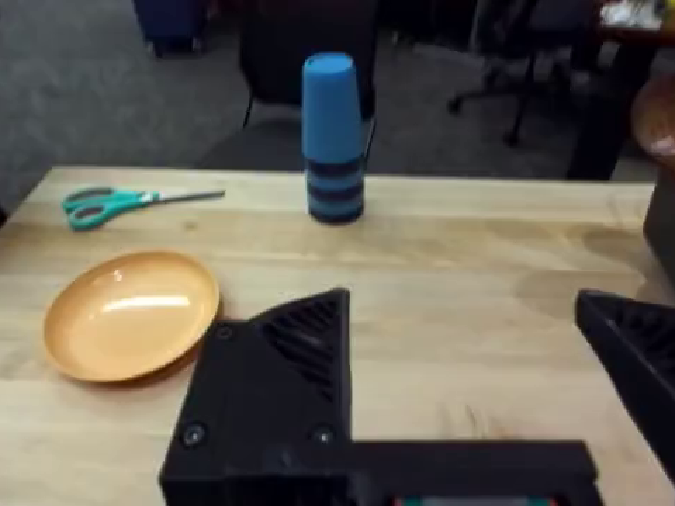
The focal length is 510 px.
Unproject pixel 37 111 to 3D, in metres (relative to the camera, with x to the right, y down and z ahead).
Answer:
(-1.676, -0.789, 2.918)

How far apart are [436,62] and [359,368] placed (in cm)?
310.4

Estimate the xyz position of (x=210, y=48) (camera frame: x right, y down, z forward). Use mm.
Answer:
(-870, -1402, 3553)

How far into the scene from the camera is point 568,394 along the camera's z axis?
47.4 centimetres

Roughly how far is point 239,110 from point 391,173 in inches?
41.03

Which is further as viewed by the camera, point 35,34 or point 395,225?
point 35,34

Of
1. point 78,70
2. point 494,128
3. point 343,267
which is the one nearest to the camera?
point 343,267

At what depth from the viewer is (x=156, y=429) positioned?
466mm

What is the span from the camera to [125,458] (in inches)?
17.62

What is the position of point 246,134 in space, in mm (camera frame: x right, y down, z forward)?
(-304, -400, 1739)

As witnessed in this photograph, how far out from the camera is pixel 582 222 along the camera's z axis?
656 mm

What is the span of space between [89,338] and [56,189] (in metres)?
0.306

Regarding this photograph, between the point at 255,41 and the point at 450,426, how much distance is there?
1552 millimetres

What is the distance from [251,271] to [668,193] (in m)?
0.461

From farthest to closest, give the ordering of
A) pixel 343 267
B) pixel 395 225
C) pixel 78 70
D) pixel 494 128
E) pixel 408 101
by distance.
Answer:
pixel 78 70 → pixel 408 101 → pixel 494 128 → pixel 395 225 → pixel 343 267

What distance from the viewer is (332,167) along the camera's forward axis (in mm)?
607

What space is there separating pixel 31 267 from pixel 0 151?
244.2cm

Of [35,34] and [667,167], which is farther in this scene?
[35,34]

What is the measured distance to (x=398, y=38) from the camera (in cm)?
358.5

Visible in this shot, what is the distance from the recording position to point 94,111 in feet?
9.514

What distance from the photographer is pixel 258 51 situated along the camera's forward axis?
171.1cm

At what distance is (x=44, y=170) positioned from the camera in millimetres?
2470

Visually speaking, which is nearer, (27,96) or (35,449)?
(35,449)
